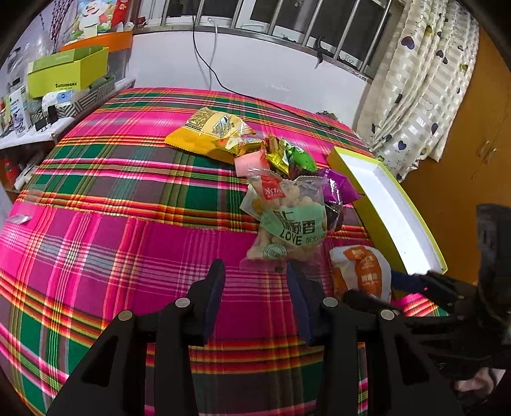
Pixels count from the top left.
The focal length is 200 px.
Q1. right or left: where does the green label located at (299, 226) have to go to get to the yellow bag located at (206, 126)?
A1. left

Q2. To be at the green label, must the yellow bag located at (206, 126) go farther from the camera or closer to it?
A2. closer

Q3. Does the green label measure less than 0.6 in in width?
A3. No.

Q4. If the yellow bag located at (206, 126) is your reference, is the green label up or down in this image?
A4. down

